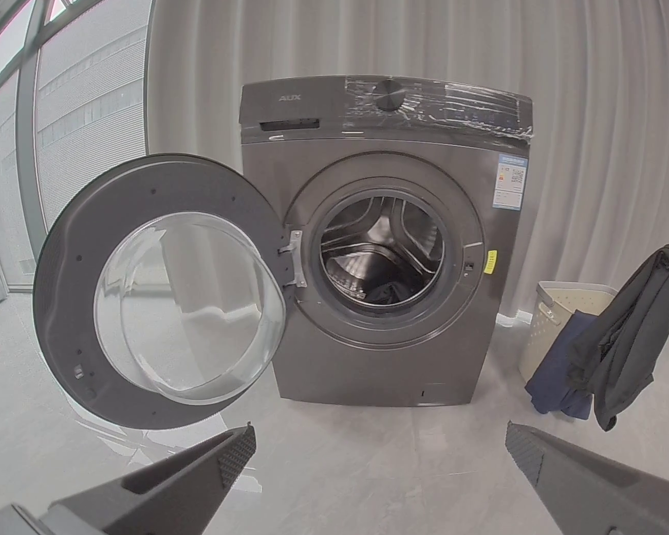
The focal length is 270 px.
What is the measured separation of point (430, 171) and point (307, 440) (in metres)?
0.73

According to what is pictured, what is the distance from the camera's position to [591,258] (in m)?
0.96

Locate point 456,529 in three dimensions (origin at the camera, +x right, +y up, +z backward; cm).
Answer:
(24.0, -55.9, -36.7)

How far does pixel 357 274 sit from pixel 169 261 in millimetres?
627

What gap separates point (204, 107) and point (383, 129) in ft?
2.88

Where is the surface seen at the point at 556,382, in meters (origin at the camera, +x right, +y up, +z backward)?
(0.630, -0.321, -0.553)

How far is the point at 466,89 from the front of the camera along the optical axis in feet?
1.37

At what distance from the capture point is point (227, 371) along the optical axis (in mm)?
455

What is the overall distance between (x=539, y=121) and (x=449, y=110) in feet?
2.62

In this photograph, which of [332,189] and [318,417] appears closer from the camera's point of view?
[332,189]

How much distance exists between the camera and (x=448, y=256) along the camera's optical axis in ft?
1.78

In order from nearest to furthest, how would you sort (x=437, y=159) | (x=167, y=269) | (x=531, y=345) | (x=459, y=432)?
(x=167, y=269)
(x=437, y=159)
(x=459, y=432)
(x=531, y=345)

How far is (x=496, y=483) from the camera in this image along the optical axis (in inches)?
17.49

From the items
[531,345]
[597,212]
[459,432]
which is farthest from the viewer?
[597,212]

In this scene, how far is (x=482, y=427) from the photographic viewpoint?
60.7 cm

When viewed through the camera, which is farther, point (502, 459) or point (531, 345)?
point (531, 345)

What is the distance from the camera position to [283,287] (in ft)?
1.83

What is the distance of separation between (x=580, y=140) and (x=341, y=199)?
112.8 centimetres

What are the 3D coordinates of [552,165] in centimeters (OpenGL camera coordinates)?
(89.9, 46.4, -86.9)

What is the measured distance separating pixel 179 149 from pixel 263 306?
3.123 ft

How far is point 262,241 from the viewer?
49.1 cm

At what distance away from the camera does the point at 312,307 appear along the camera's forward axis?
0.64 metres

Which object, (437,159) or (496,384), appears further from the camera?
(496,384)
